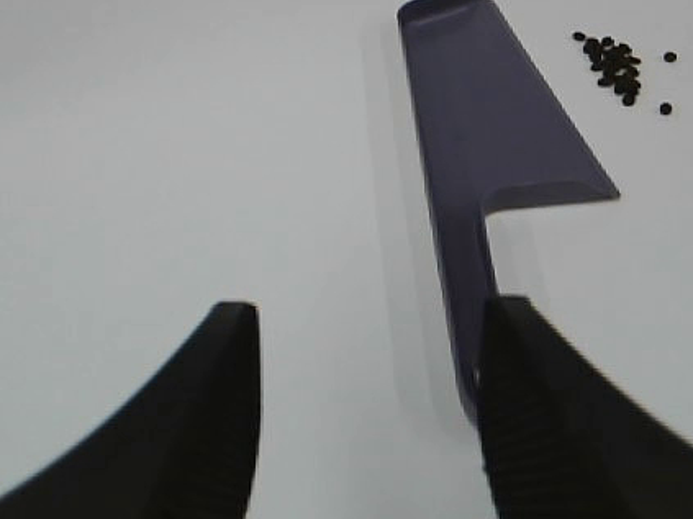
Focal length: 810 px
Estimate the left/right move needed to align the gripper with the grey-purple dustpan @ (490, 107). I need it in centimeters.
Right 7.1 cm

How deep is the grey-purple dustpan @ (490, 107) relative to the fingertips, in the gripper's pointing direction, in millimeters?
299 mm

